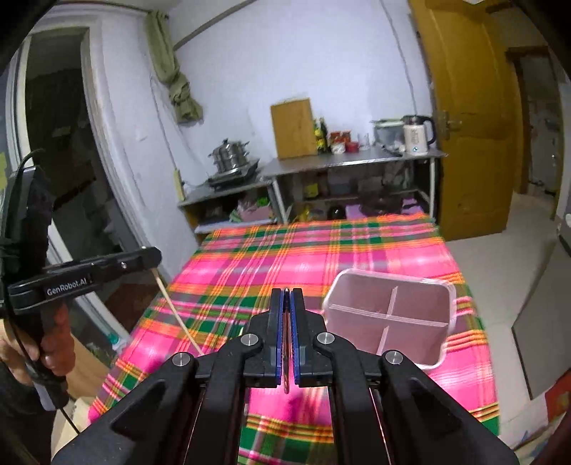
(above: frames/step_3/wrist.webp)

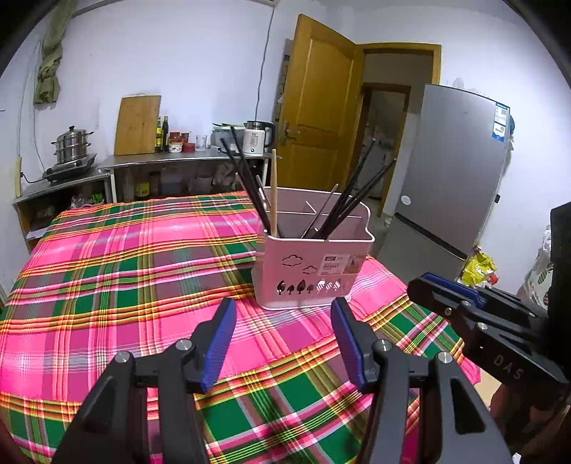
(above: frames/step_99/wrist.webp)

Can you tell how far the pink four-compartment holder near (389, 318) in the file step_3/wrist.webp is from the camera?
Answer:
210 mm
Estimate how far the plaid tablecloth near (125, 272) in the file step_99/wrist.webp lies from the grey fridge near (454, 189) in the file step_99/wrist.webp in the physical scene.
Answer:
1197 mm
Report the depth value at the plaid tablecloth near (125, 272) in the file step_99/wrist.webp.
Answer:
286 mm
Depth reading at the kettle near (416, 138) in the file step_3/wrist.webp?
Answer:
976 mm
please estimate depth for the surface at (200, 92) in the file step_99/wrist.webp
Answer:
1260 mm
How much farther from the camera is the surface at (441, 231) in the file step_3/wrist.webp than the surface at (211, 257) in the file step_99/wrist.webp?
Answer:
954 mm
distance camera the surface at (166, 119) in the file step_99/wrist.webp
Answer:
1217 mm
